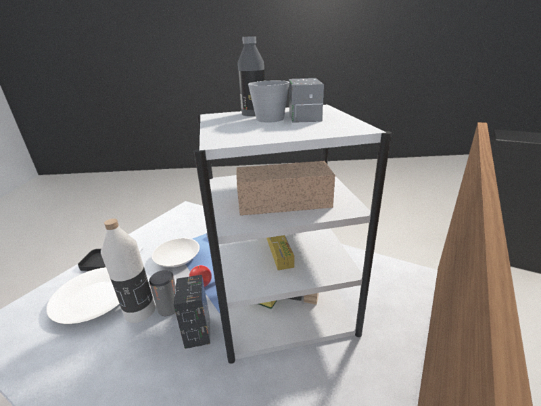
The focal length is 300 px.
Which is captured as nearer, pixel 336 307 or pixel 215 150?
pixel 215 150

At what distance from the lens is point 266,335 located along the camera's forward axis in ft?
2.604

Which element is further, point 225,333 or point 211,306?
point 211,306

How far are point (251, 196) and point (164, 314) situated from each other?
49.4 cm

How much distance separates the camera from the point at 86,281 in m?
1.020

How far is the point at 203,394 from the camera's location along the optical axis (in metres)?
0.683

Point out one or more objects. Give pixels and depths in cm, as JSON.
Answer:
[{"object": "cup", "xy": [269, 99], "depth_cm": 63.2}, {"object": "box", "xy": [192, 311], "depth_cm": 73.6}]

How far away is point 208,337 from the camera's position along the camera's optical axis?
78.5cm

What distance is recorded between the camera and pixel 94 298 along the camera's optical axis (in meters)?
0.956

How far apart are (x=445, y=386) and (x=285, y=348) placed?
45.8cm

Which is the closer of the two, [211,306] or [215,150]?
[215,150]

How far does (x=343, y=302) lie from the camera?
2.891 ft

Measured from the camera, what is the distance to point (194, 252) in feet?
3.720

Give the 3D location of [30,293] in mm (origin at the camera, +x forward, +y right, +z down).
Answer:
(994, -785, 295)

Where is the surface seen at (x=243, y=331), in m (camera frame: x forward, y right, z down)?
(0.806, -0.072, 0.341)

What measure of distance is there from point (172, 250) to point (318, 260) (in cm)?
62.5

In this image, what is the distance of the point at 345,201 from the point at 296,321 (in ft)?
1.201

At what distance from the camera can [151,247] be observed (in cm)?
119.7
